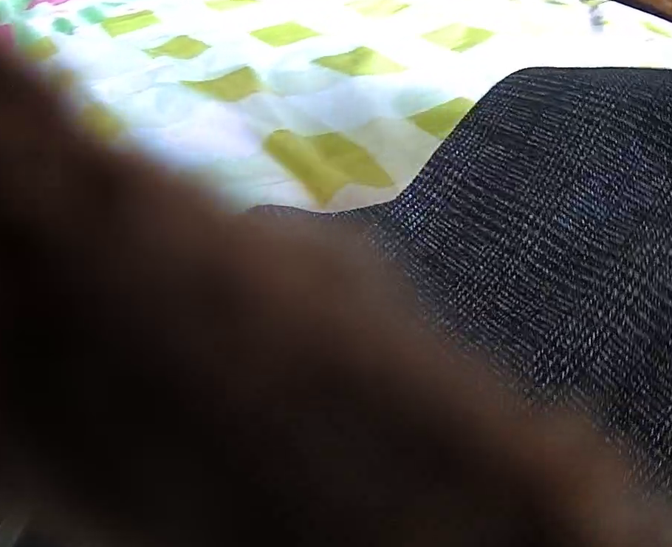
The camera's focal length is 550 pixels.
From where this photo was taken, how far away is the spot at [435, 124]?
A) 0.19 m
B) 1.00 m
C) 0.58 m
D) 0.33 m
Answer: D
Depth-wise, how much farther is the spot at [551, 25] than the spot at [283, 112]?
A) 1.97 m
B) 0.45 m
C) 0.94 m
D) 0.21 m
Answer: D
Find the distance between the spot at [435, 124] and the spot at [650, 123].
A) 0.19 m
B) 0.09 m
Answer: A
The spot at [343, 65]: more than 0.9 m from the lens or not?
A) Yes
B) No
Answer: B
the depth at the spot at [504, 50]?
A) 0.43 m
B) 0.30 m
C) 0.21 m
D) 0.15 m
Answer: A
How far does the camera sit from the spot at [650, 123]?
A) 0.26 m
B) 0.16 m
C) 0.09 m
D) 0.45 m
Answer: B
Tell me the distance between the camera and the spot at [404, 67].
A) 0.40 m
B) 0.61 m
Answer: A
